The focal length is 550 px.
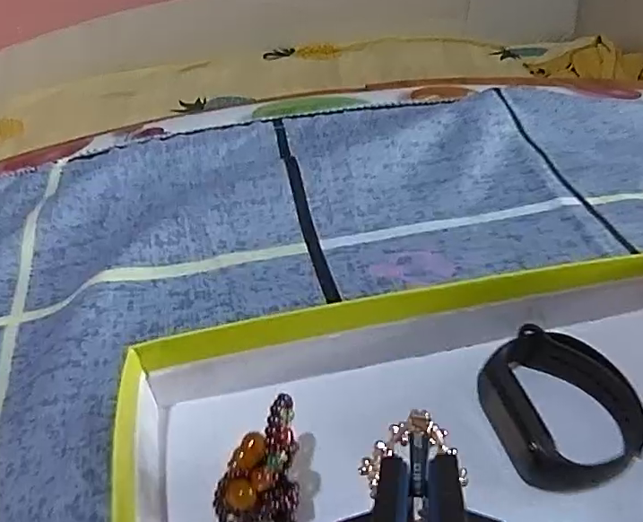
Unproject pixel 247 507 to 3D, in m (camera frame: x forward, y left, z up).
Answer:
(0.146, 0.023, -0.069)

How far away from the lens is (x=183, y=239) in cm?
27.5

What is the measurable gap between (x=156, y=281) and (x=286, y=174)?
0.313 ft

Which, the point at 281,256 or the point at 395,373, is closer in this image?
the point at 395,373

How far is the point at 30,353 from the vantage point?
0.227 m

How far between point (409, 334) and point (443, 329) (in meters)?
0.014

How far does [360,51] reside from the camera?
1231mm

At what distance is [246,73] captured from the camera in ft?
3.832

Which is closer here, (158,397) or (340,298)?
(158,397)

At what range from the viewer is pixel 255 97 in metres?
1.082

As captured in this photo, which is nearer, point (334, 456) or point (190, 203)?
point (334, 456)

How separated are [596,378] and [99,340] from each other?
0.205 m

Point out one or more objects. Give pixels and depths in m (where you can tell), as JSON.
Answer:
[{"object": "gold chain", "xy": [417, 430]}, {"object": "green-rimmed tray", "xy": [125, 430], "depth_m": 0.160}]

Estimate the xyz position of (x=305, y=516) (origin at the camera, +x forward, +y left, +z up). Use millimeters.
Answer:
(162, 7, -80)

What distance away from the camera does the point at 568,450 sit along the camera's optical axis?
0.172 metres

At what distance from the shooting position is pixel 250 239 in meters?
0.275

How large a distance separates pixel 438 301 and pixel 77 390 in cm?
14.9

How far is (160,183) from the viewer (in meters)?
0.317
